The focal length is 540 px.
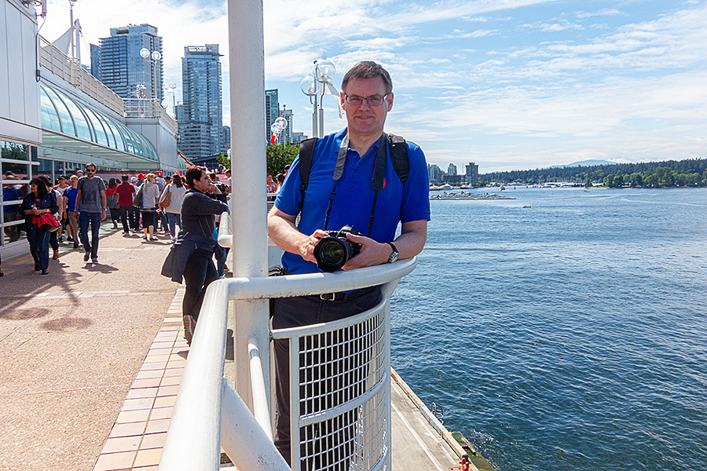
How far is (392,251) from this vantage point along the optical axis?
2121 mm

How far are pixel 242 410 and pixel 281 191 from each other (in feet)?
5.23

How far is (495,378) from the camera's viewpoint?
76.1ft

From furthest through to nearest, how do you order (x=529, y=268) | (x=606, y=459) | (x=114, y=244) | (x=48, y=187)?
1. (x=529, y=268)
2. (x=606, y=459)
3. (x=114, y=244)
4. (x=48, y=187)

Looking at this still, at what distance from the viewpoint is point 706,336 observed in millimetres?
28641

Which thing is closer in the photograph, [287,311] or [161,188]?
[287,311]

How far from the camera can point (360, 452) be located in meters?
1.93

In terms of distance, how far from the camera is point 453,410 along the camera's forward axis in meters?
20.6

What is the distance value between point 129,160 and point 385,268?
2823 centimetres

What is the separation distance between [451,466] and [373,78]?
30.4ft

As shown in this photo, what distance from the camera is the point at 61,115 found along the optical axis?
14602mm

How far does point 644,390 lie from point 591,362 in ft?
8.97

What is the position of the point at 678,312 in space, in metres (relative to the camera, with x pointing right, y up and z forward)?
(19.62, -4.67, 32.44)

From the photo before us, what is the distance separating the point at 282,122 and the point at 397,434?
13720 mm

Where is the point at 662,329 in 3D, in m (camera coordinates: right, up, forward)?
(17.14, -5.20, 29.78)

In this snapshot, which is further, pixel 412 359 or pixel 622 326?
pixel 622 326

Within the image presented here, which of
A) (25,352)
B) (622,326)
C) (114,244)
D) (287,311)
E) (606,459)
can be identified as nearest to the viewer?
(287,311)

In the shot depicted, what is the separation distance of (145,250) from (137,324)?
7.08 metres

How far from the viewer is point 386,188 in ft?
7.63

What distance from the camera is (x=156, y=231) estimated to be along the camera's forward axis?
55.6ft

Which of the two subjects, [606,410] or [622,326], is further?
[622,326]

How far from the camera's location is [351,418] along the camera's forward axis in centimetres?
189

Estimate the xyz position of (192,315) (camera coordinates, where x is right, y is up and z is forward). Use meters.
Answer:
(-1.62, -0.80, 5.42)
